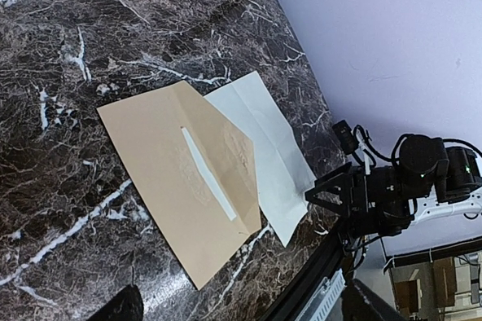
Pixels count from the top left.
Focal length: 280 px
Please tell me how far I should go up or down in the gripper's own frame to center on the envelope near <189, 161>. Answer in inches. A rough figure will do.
Down: 2 inches.

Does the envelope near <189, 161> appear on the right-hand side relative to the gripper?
No.

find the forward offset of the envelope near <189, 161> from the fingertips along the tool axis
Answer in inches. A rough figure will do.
Around 9 inches.

